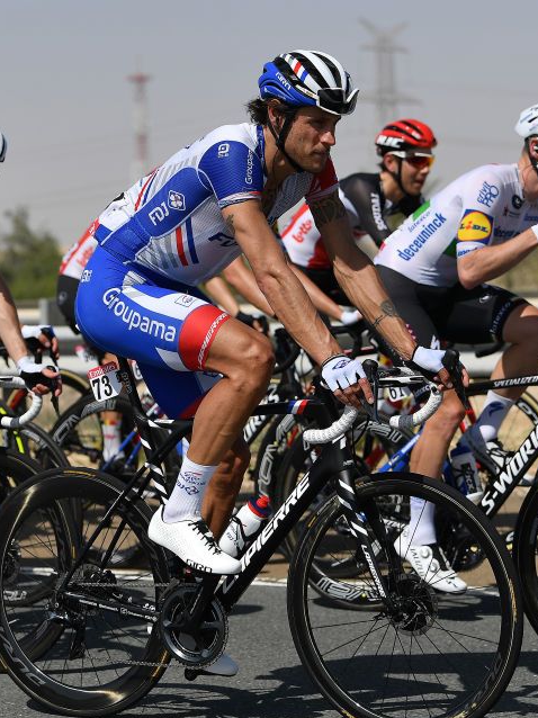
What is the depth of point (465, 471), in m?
7.441
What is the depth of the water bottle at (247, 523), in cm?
528.5
